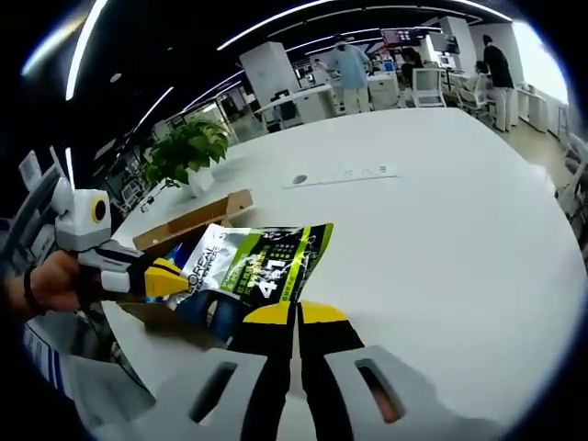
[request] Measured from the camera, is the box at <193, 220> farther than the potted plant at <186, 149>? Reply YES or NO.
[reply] NO
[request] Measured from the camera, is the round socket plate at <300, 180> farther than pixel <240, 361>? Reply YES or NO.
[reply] YES
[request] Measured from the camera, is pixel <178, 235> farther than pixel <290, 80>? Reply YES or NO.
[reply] NO
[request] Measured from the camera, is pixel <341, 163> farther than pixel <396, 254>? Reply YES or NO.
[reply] YES
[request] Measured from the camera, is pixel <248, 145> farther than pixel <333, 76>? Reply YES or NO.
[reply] NO
